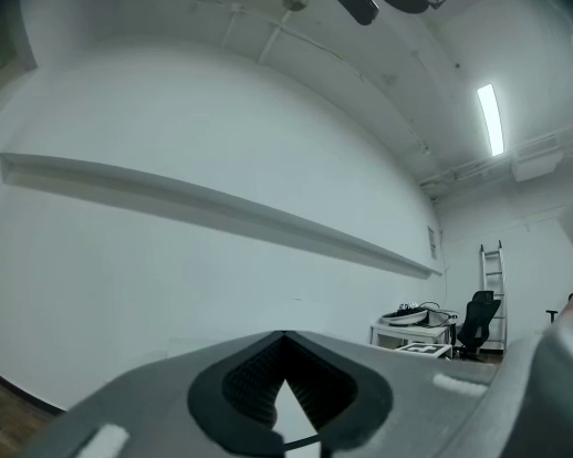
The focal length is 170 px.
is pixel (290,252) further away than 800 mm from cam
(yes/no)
yes

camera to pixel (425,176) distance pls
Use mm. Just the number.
2355

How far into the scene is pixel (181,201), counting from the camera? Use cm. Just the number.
78

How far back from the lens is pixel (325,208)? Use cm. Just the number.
109

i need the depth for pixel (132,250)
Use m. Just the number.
0.60

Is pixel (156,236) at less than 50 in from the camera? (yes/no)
yes

